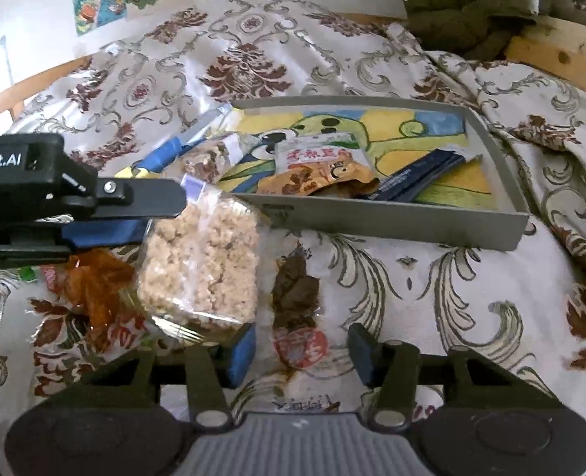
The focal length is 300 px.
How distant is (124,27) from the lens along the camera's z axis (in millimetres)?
794

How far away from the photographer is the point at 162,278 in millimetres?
131

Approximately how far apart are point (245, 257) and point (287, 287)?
3.4 centimetres

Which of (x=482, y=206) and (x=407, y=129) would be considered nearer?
(x=482, y=206)

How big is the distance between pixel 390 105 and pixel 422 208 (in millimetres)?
264

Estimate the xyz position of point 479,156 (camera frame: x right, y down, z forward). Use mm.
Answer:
(201, -92, 276)

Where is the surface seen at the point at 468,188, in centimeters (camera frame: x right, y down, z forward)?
(16.4, -4.9, 24.8)

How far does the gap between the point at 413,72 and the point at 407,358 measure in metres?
0.590

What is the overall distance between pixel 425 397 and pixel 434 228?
0.112 m

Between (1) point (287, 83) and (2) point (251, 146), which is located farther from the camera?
(1) point (287, 83)

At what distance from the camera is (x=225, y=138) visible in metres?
0.310

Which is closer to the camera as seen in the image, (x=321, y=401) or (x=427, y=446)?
(x=427, y=446)

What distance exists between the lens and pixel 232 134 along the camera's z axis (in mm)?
320

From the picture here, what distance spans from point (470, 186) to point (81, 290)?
334mm

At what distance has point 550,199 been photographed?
0.212m

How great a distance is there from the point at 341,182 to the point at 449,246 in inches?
4.03

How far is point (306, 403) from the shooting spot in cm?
13.6

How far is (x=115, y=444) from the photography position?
4.0 cm

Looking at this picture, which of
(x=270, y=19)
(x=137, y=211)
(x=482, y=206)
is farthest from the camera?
(x=270, y=19)

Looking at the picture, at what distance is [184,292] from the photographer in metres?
0.133

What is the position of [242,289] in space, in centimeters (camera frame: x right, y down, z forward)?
(-2.6, 2.6, 15.3)

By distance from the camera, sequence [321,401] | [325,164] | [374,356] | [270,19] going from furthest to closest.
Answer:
[270,19] > [325,164] > [321,401] > [374,356]

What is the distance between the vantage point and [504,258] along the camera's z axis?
0.179 m
